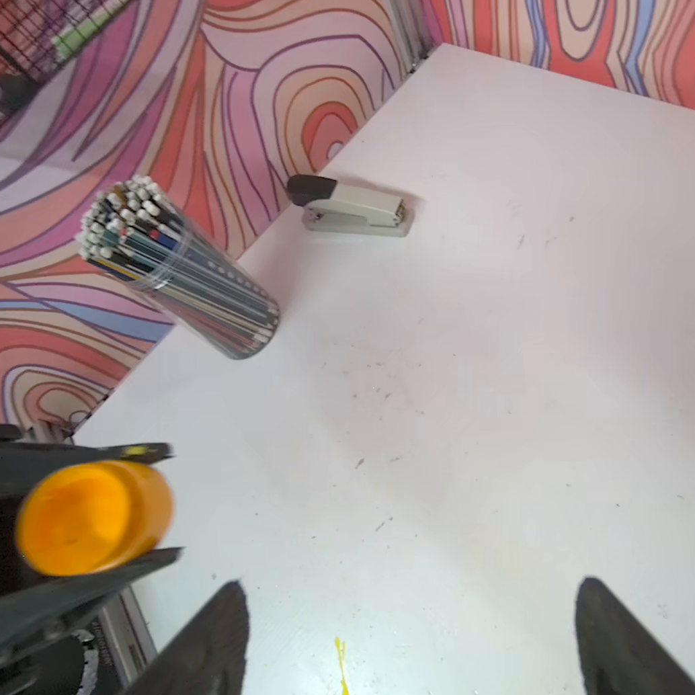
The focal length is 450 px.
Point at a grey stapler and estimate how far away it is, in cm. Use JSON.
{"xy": [344, 208], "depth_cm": 51.4}
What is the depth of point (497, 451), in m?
0.377
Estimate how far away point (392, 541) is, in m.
0.374
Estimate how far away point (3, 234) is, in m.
0.483
